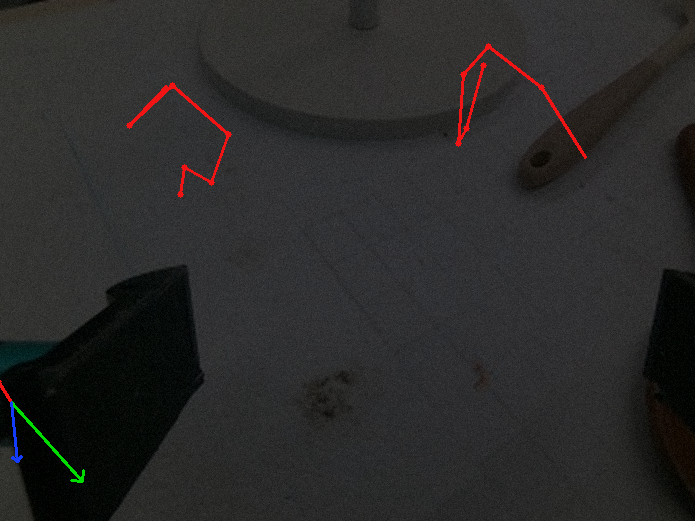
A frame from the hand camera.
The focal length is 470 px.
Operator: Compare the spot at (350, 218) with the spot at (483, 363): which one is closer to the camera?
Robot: spot at (483, 363)
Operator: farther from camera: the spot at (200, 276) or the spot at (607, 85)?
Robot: spot at (607, 85)
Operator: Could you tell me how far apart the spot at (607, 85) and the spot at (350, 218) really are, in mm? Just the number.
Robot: 195
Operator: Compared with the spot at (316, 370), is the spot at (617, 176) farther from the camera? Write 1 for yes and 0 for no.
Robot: 1
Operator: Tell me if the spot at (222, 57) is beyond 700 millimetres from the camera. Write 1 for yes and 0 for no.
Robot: 0
